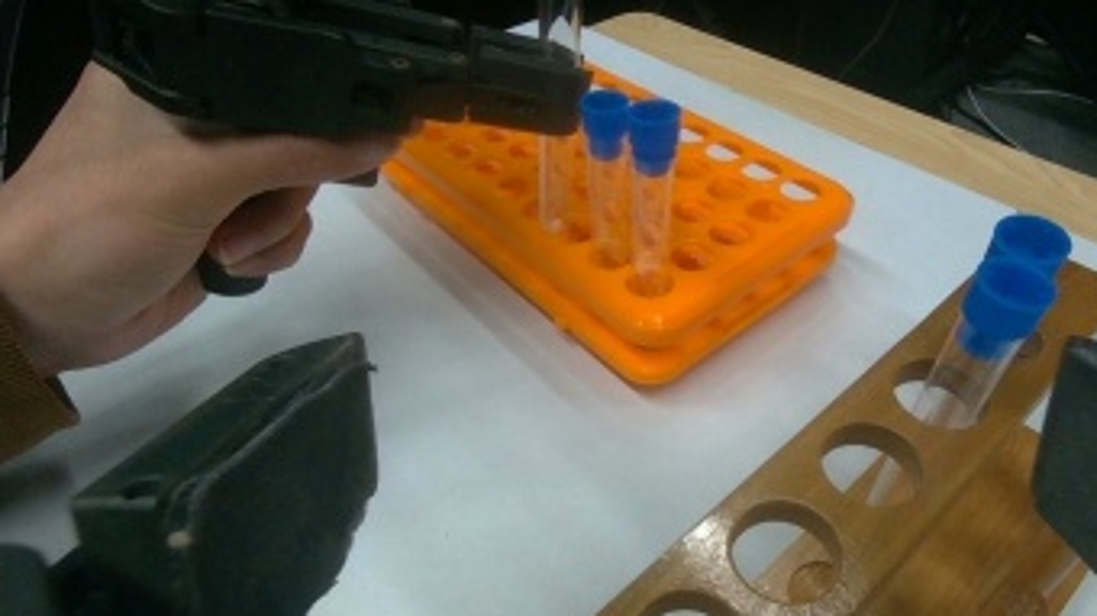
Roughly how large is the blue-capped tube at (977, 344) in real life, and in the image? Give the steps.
Actual size: about 4.4 cm
Edge pixels: (928, 424), (1027, 266)
Size in the image = sqrt((1027 - 928)^2 + (424 - 266)^2) = 186 px
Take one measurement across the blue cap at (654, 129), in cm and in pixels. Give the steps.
Actual size: about 2.2 cm
Edge pixels: (654, 101), (654, 175)
Size in the image = 175 - 101 = 74 px
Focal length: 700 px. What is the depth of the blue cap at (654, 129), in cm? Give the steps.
Distance from the camera = focal length * actual size / size in the image = 700 * 2.2 / 74 = 20.8 cm
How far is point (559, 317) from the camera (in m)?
0.295
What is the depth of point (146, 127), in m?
0.196
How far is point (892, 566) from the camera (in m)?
0.142
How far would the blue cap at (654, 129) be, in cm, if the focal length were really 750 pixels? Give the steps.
Distance from the camera = focal length * actual size / size in the image = 750 * 2.2 / 74 = 22.3 cm
